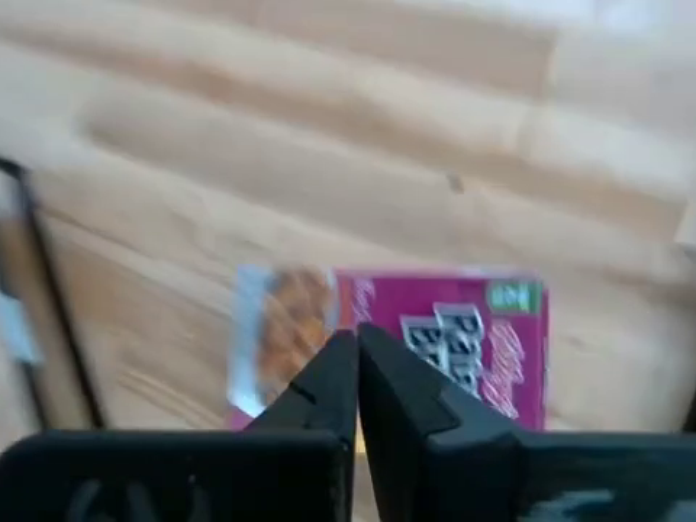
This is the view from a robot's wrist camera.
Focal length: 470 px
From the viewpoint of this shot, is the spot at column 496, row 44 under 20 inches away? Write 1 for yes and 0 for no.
1

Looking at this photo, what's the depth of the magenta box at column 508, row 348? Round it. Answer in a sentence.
It's roughly 8 inches from the lens.

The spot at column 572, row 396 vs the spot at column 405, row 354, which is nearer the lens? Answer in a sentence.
That's the spot at column 405, row 354.

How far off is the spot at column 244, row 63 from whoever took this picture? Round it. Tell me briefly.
Around 10 inches.

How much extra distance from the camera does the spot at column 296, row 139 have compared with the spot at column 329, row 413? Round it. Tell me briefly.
7 inches.

